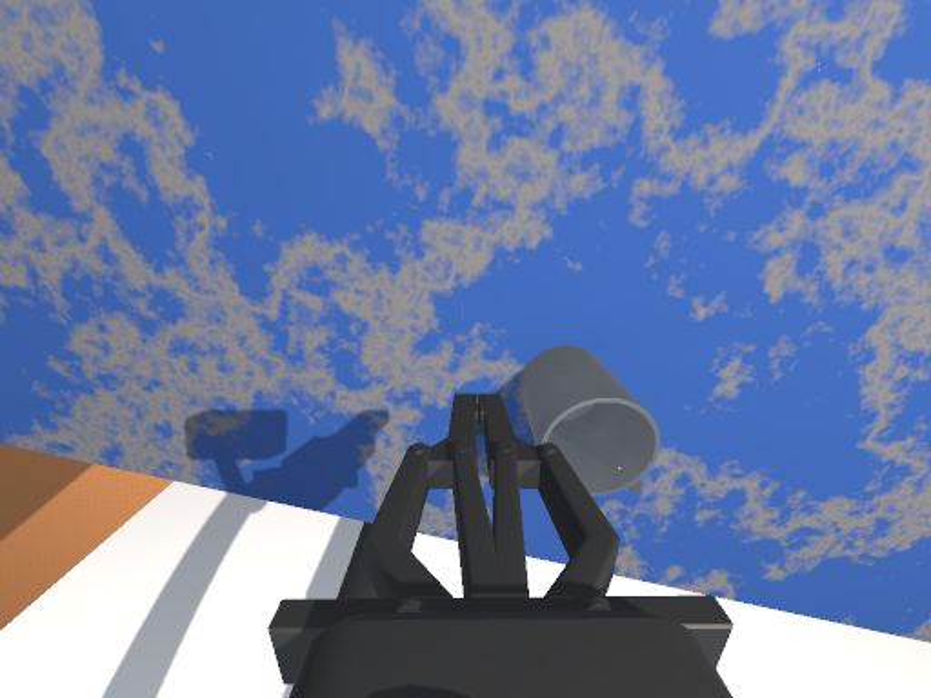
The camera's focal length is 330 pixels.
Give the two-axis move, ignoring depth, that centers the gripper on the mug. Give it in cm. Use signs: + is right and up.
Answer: [+10.1, -7.7]
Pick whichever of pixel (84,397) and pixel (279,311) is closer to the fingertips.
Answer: pixel (279,311)
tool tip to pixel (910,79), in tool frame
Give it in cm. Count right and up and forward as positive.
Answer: [+28.1, +17.1, +11.3]
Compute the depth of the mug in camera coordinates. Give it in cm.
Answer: 27.2
